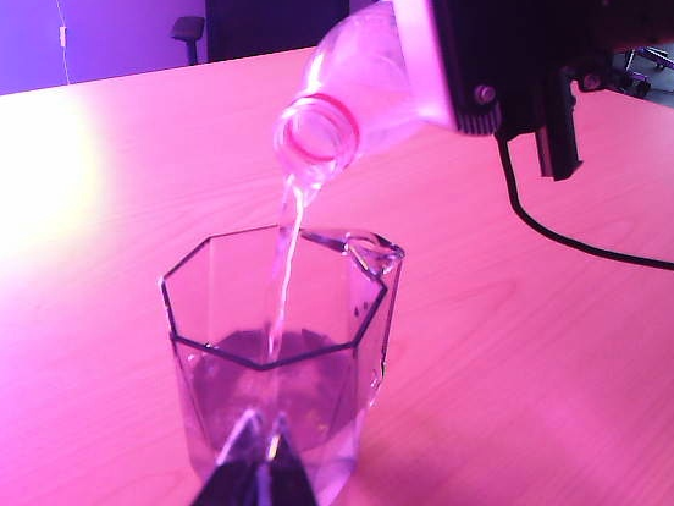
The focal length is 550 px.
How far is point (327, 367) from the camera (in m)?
0.175
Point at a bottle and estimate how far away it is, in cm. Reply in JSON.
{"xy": [353, 109], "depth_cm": 21.9}
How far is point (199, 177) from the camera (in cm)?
49.2
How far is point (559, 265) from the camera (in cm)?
39.1
